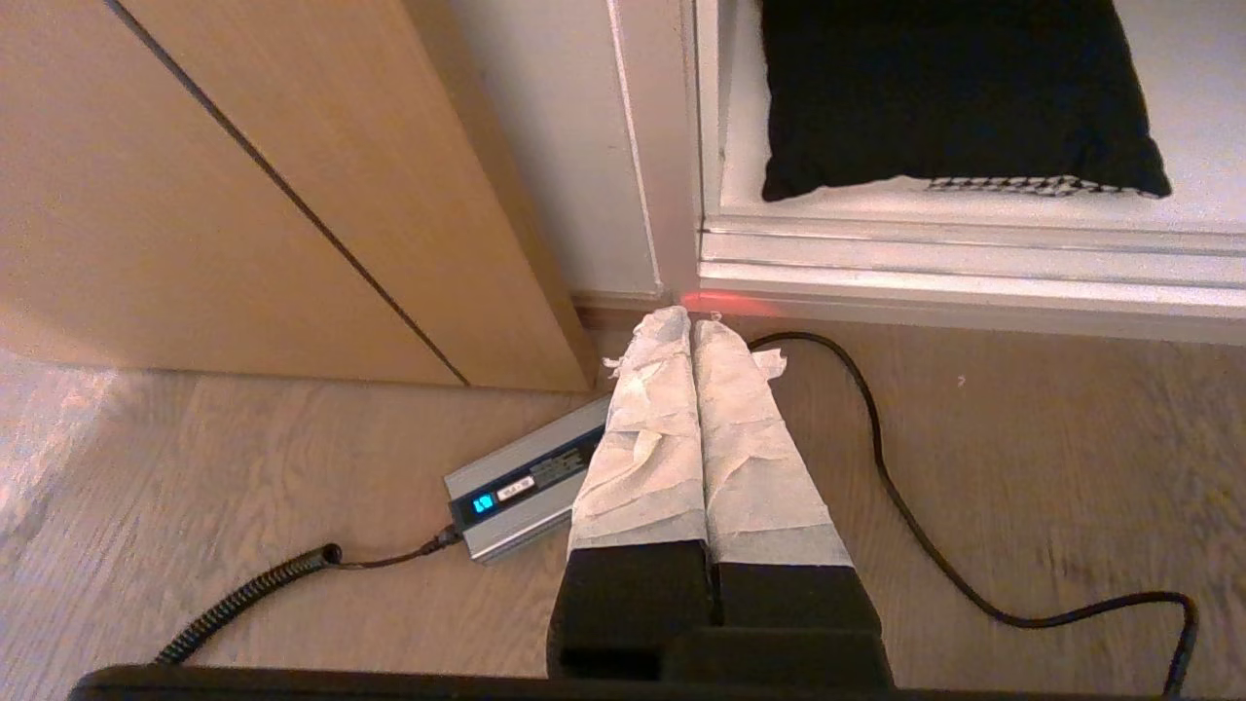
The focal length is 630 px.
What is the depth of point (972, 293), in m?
0.724
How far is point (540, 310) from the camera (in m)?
0.593
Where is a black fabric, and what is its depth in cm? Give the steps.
Position in the image: (975, 93)
Edge pixels: (771, 100), (1143, 100)
Size in pixels = 1143 - 771 = 372 px
Physical size: about 40.4 cm
Distance from the camera = focal length * physical size / size in pixels = 630 * 40.4 / 372 = 68.4 cm
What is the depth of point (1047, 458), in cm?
69.7
